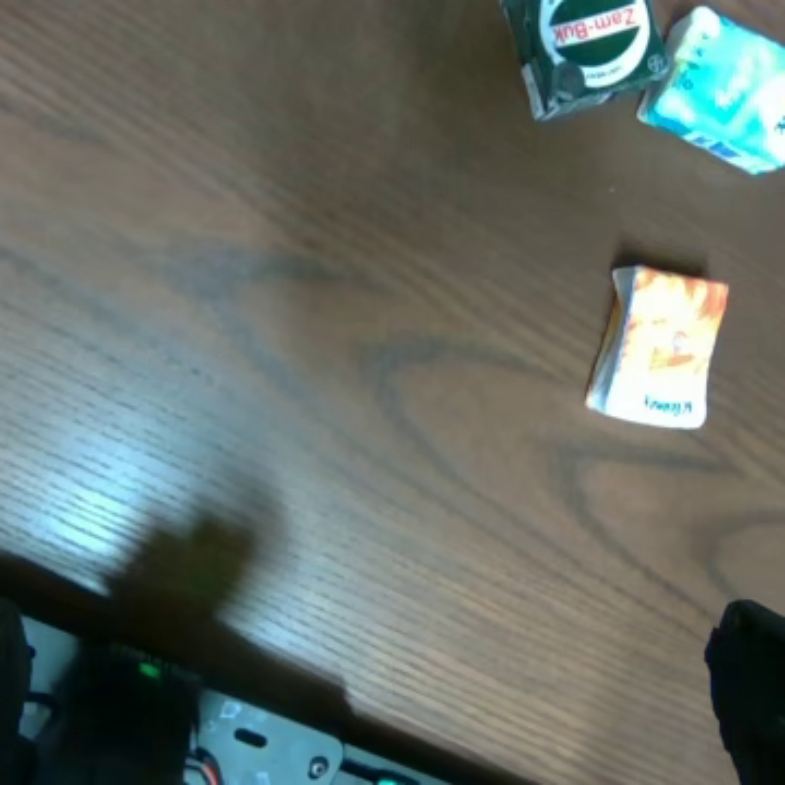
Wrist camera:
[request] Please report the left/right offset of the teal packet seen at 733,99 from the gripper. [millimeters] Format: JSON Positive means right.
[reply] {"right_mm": 178}
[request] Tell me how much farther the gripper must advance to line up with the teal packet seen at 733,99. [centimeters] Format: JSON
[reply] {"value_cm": 29.5}
